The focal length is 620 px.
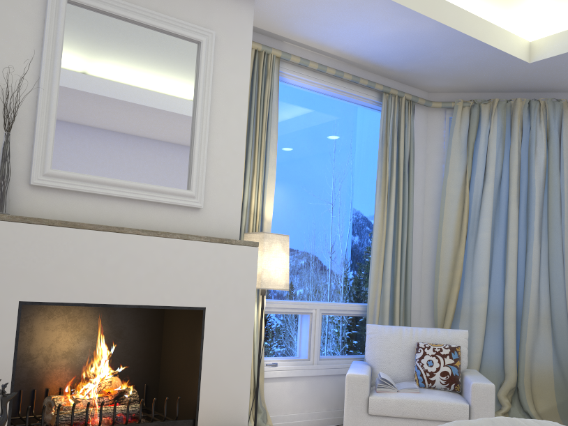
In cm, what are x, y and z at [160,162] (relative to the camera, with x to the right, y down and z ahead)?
(-61, -25, 308)

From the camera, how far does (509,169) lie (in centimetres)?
458

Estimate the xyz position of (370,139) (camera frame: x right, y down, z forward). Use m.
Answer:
(0.64, -0.54, 4.59)

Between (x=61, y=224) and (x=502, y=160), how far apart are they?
3.26 m

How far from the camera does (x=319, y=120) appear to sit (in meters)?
4.31

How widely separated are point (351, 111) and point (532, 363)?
7.33ft

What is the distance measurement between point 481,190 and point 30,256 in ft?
10.7

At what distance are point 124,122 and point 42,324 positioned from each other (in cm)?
107

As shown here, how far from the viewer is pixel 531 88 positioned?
183 inches

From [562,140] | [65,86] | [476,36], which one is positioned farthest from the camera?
[562,140]

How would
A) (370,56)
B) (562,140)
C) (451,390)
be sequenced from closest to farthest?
(451,390)
(370,56)
(562,140)

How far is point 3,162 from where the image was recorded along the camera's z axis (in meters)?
2.59

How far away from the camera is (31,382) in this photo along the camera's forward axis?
3.00m

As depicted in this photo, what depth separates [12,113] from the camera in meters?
2.70

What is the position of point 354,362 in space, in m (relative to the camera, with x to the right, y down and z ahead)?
(0.44, 0.95, 3.88)

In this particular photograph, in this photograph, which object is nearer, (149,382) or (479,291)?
(149,382)

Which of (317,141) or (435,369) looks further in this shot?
(317,141)

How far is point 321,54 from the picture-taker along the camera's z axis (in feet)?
14.0

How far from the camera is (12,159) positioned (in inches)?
106

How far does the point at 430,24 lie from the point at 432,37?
0.18 meters

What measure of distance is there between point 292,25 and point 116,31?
1.22 metres

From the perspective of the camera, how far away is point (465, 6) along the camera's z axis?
3938 mm

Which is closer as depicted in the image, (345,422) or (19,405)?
(19,405)
